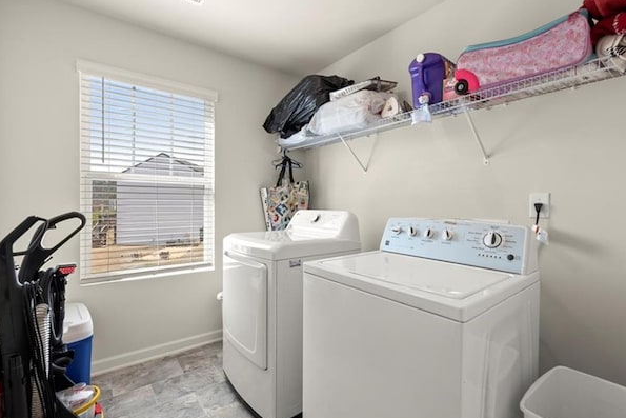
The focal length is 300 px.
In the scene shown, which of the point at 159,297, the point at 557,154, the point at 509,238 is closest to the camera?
the point at 509,238

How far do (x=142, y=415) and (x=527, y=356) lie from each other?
1.93 m

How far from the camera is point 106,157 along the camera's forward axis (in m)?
2.10

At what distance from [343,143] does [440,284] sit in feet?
5.60

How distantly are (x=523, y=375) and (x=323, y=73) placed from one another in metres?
2.63

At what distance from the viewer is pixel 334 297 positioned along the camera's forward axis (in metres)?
1.15

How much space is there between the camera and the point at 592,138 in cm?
130

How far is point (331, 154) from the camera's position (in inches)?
105

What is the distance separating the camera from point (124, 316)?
2.17m

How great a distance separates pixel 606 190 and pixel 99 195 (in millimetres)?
2837

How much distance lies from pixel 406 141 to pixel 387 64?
62 cm

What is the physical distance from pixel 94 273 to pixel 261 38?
208 cm

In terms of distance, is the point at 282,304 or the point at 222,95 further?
the point at 222,95

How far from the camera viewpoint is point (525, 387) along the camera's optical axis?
1119 millimetres

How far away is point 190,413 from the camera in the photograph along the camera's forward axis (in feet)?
5.66

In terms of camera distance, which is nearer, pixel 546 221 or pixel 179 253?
pixel 546 221

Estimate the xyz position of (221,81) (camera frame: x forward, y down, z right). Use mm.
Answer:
(2537, -1082, -774)

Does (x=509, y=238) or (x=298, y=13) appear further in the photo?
(x=298, y=13)

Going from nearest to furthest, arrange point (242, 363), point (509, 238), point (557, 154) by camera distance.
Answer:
1. point (509, 238)
2. point (557, 154)
3. point (242, 363)

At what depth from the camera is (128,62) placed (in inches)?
84.4

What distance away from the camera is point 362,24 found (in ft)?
6.90

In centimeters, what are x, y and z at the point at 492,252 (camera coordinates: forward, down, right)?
(121, 17, 73)

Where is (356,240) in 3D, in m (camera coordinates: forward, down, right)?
(1.91, 0.20, 0.27)
